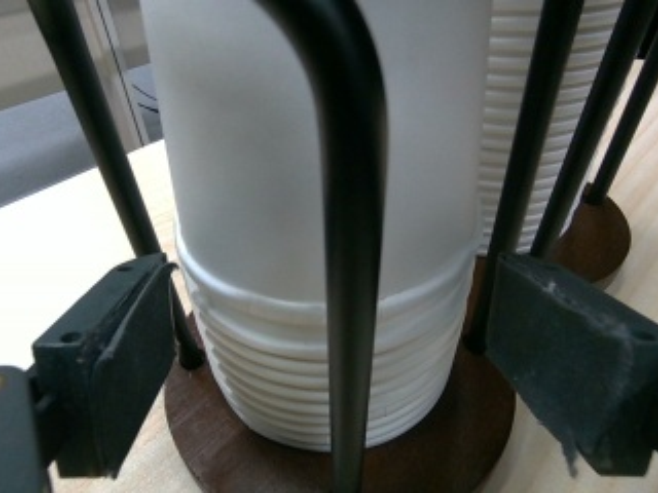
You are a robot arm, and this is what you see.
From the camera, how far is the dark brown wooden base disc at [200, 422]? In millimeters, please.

Looks like 124 mm.

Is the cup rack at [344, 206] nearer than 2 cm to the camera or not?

no

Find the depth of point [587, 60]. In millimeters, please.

Depth: 128 mm.

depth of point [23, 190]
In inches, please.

Roughly 58.3 in.

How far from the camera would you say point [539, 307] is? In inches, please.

Point [539, 307] sits about 3.2 in away.

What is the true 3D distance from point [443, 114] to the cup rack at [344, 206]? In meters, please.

0.027 m

